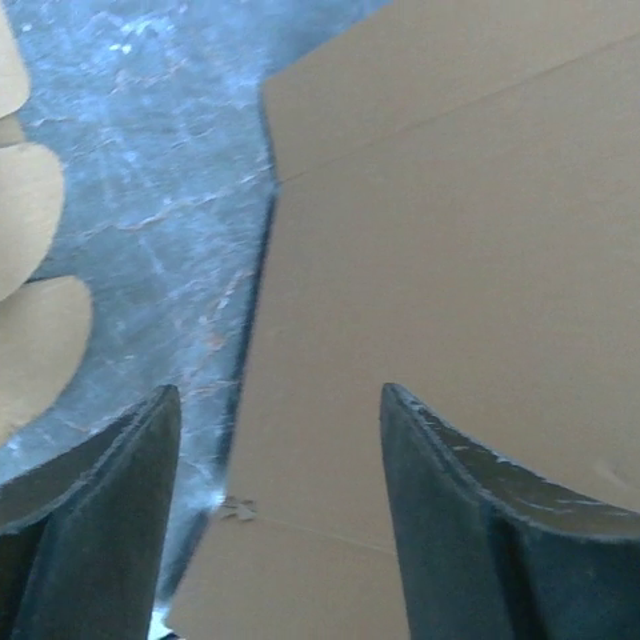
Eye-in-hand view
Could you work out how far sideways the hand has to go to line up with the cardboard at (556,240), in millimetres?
right 92 millimetres
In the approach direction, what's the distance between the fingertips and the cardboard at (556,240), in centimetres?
6.0 centimetres
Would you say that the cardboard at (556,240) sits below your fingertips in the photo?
no
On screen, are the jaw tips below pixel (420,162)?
yes
